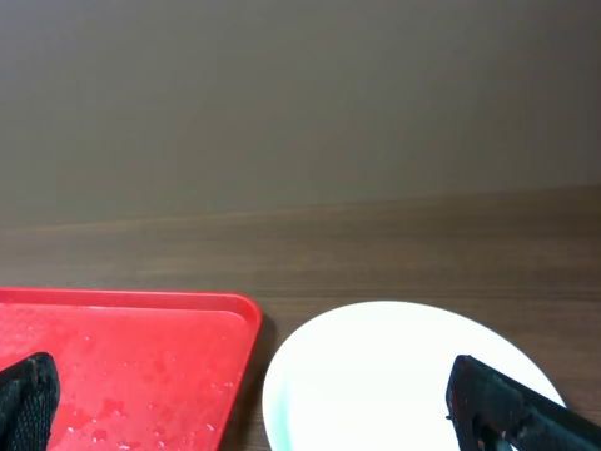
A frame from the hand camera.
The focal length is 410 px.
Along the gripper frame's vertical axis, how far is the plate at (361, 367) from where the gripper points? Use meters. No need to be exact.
down: 0.16
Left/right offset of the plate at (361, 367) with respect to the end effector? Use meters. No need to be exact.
right: 0.08
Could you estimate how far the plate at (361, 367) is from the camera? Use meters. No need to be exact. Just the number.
0.32
